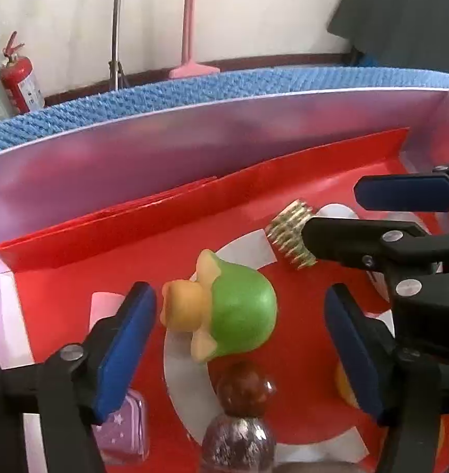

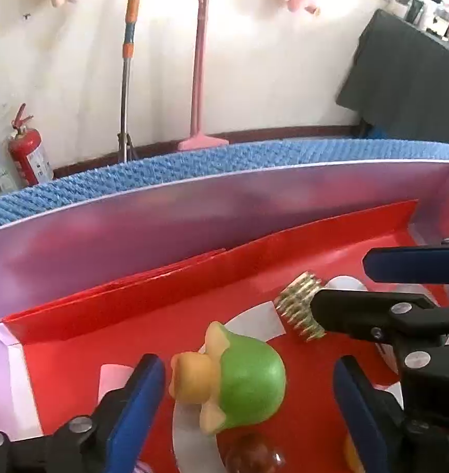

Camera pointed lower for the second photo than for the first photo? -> no
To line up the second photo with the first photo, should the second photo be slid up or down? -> up
